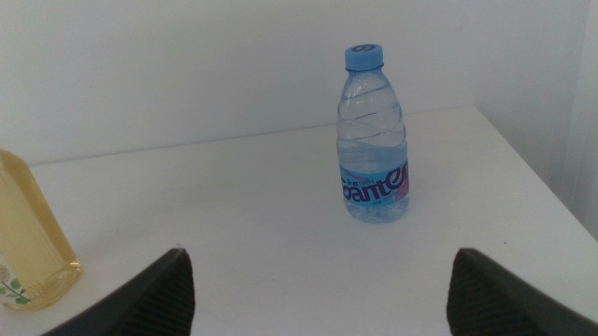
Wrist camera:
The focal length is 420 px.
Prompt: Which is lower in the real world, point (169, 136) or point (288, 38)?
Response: Point (169, 136)

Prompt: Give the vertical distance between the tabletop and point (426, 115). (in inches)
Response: Around 0.0 in

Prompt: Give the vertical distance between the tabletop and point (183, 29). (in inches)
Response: Around 6.6 in

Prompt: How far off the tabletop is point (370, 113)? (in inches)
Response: Around 4.5 in

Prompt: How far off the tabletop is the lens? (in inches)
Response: Around 10.0 in

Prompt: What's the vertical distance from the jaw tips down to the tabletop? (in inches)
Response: Around 6.7 in

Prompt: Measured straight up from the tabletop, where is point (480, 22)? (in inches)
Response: Around 4.7 in

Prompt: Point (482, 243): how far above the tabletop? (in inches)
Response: Around 0.0 in

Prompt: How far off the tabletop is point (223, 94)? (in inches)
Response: Around 2.8 in

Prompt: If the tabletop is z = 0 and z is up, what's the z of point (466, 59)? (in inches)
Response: Around 2.9 in

